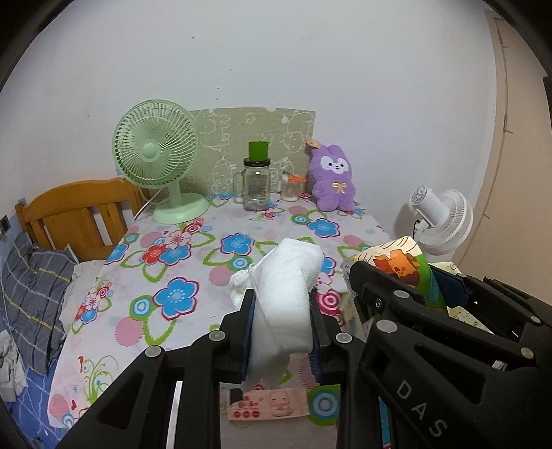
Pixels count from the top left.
<question>What's the straight distance from pixel (269,291) over to pixel (209,102)? Report lengths in centimetres.</question>
<answer>63.7</answer>
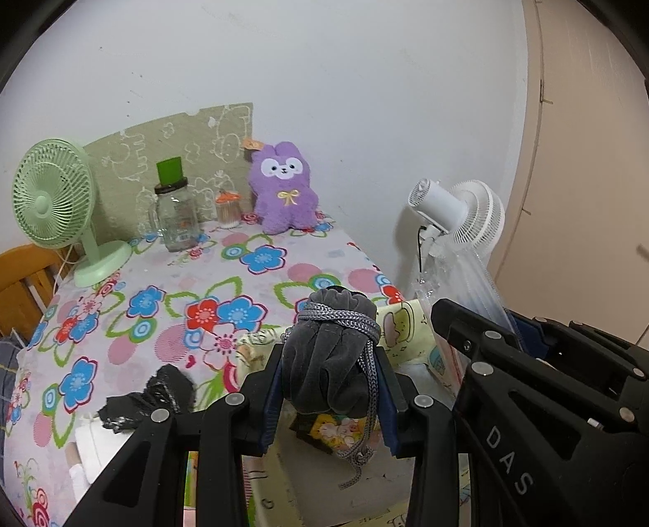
<question>What's the straight distance from pixel (469,300) over to pixel (340,300)? Report lengths in centimetres.</question>
<answer>6.4</answer>
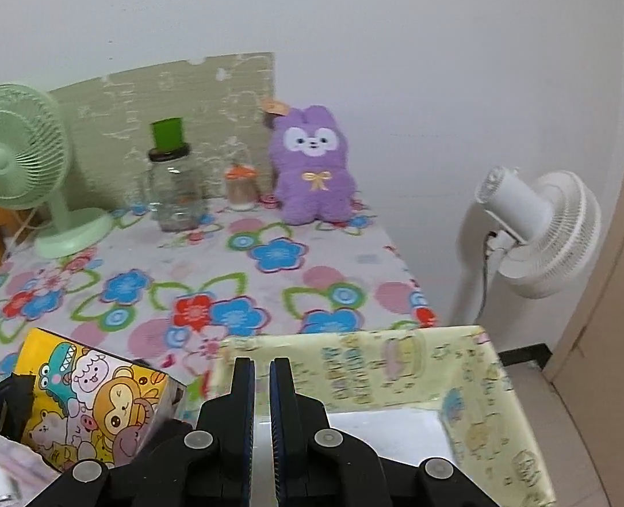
<question>What's the straight distance from pixel (258,151) over to pixel (460,358)? Report lengths in centimetres.</question>
<answer>54.3</answer>
